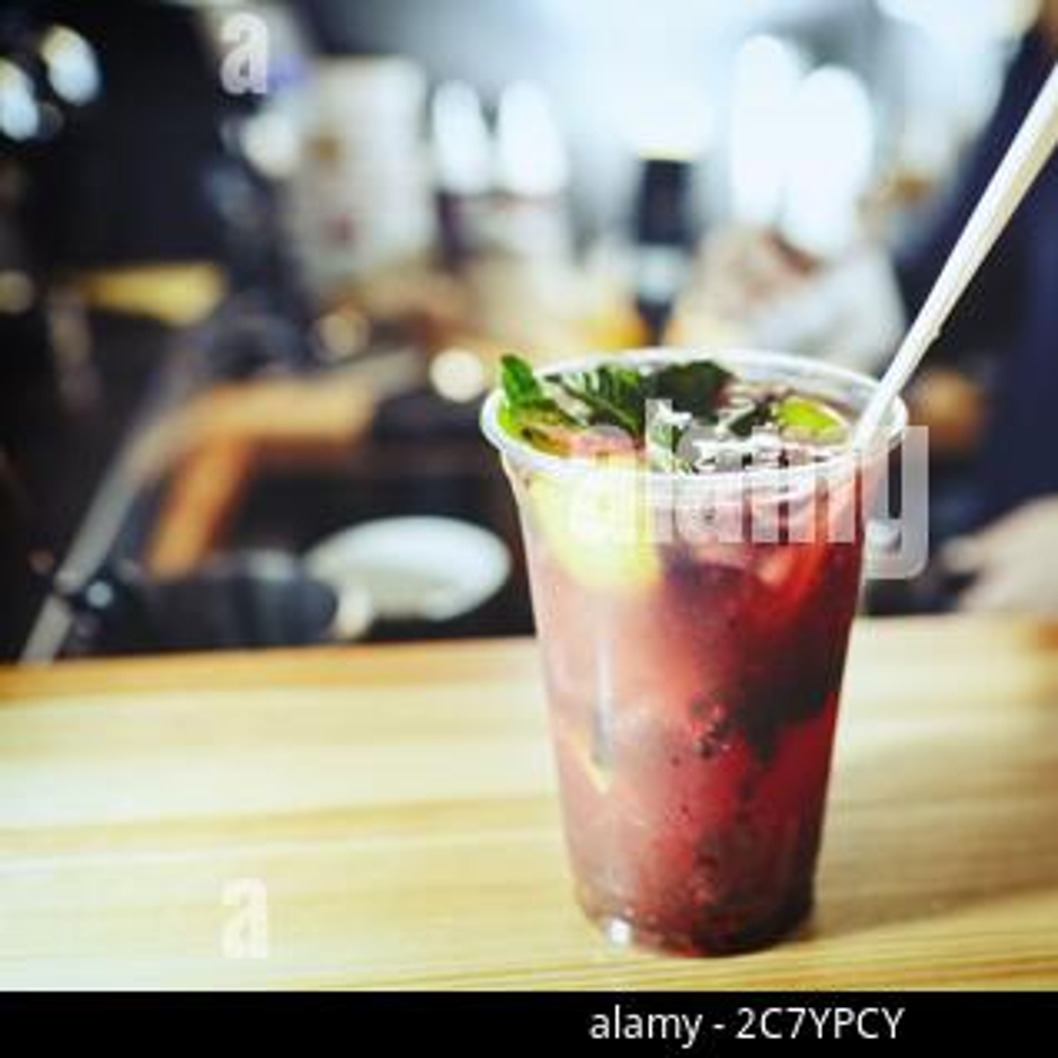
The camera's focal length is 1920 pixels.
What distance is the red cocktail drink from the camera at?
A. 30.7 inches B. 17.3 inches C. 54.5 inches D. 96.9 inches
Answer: B
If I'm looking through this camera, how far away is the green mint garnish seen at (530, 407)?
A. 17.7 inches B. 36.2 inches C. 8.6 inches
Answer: A
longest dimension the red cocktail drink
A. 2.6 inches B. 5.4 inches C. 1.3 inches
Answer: B
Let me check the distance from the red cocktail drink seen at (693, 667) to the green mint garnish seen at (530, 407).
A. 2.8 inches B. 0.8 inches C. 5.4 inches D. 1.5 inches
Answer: A
